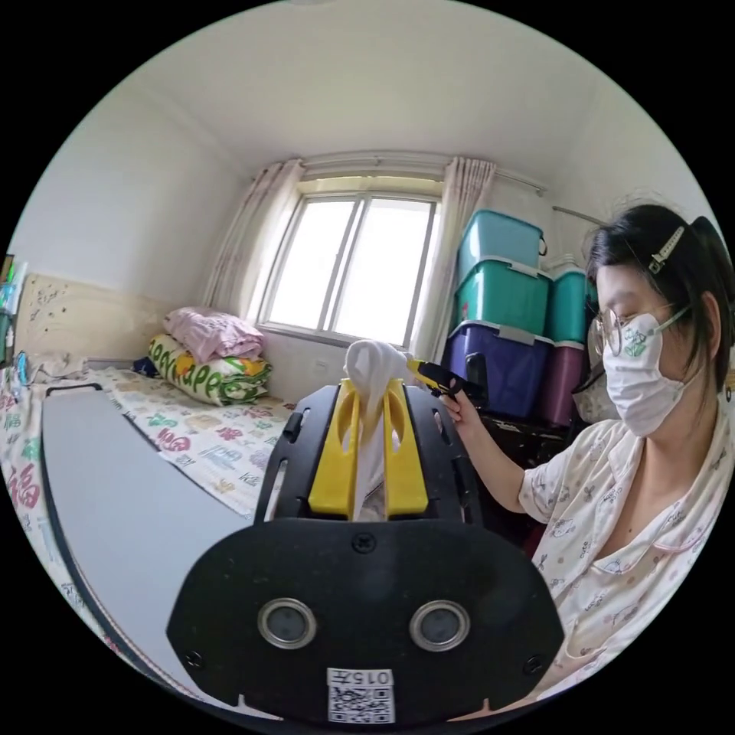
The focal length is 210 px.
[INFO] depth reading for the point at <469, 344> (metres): 0.79
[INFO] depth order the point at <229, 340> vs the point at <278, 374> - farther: point at <278, 374>
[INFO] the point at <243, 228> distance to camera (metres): 1.64
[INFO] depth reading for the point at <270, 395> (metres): 1.73
